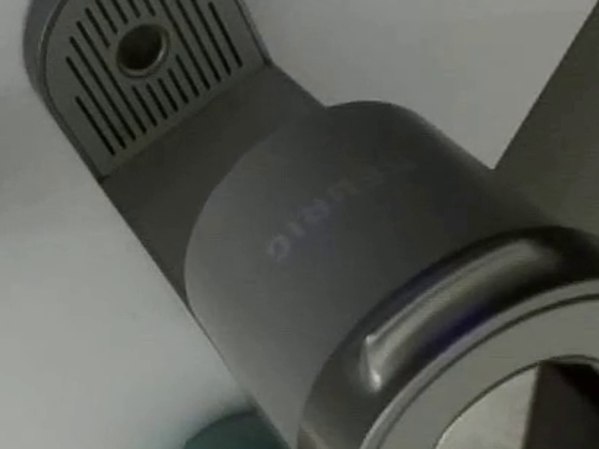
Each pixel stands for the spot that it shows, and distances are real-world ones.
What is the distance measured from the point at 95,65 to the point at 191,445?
1.064 feet

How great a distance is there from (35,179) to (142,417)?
0.703 ft

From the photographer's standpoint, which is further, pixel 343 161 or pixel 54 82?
pixel 54 82

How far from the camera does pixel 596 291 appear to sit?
0.994 feet

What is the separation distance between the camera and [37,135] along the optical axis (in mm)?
560

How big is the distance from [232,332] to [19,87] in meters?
0.24

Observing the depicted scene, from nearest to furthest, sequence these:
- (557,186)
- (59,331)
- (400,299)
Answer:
(400,299) < (59,331) < (557,186)

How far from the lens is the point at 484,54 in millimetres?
687

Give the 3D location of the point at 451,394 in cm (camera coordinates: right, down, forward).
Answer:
(3.9, 4.6, 30.5)

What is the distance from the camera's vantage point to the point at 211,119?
562 millimetres

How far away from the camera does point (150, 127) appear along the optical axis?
56.2 centimetres

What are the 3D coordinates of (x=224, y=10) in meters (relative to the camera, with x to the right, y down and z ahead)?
(-0.038, -0.107, 0.547)

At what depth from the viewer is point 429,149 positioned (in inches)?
14.24

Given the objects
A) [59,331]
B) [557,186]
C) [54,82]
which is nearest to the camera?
[54,82]

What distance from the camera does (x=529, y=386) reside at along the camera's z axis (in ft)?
1.03

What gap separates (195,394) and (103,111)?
257 mm

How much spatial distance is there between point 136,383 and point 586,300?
440 mm

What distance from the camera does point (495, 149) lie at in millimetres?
736

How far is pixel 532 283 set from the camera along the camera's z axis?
299 millimetres

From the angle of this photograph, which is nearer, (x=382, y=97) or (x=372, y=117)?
(x=372, y=117)

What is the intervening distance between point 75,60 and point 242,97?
93mm

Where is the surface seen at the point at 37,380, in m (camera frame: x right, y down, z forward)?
(-0.161, 0.098, 0.652)

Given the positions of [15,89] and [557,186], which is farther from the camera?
[557,186]
